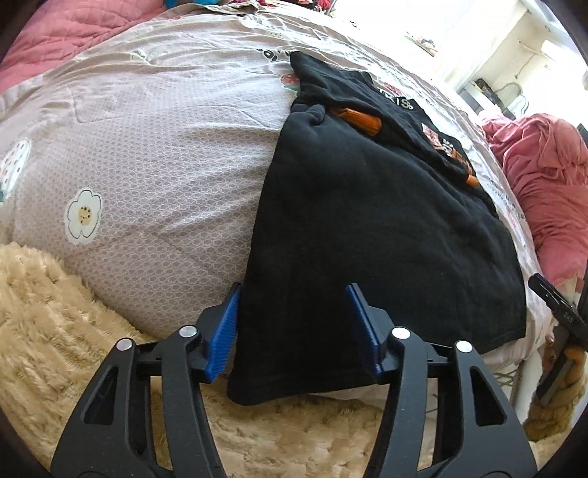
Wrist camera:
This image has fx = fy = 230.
The nearer to the camera, of the point at 102,258 and the point at 314,81, is the point at 102,258.
The distance between the lens and the point at 423,124 is 34.3 cm.
The distance from the camera to the point at 379,356 is 6.6 cm.
Depth-wise, the point at 485,184 exceeds the point at 172,177 by 25.6 cm.
The camera depth at the point at 387,67 is 51.8 cm.
The distance of the point at 102,258 from the point at 172,177 is about 6.6 cm.
